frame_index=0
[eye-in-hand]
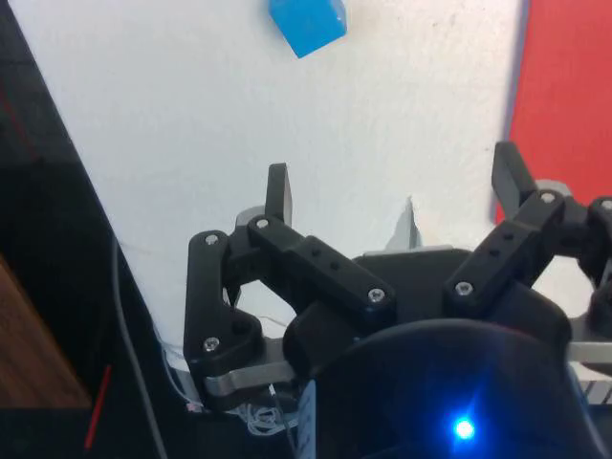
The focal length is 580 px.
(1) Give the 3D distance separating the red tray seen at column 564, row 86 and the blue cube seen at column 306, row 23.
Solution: 0.270 m
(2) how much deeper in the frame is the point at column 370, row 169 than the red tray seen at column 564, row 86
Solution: 0.087 m
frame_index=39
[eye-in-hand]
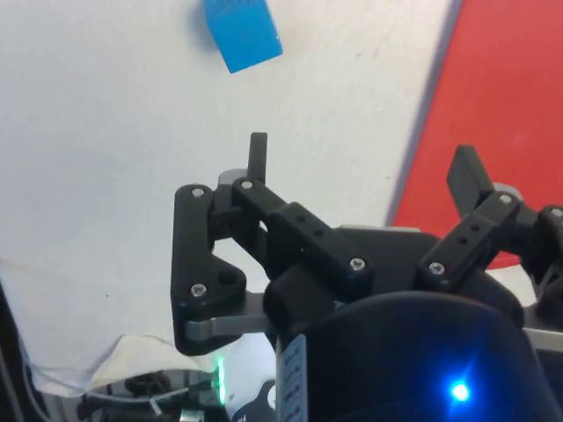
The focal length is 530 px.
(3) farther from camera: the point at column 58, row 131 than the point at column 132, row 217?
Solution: No
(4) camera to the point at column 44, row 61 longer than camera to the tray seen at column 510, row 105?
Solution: No
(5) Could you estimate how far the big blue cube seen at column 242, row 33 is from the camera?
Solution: 0.428 m
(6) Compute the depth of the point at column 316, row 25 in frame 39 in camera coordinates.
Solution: 0.484 m
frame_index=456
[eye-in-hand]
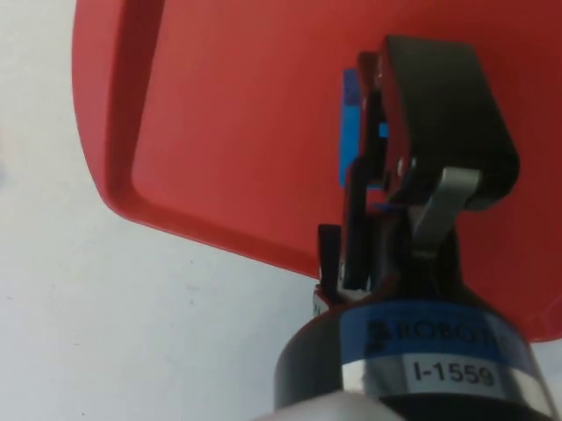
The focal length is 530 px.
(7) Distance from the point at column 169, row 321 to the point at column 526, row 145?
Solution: 0.297 m
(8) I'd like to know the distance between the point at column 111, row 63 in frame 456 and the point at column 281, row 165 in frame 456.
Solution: 0.114 m
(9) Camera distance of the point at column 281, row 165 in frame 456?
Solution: 0.335 m
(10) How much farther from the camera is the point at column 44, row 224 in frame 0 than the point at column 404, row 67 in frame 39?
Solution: 1.328 m
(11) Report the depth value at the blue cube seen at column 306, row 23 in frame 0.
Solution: 0.488 m
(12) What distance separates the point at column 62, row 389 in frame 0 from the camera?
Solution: 1.900 m
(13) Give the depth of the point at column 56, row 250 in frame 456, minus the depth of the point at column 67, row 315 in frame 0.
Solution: -1.779 m
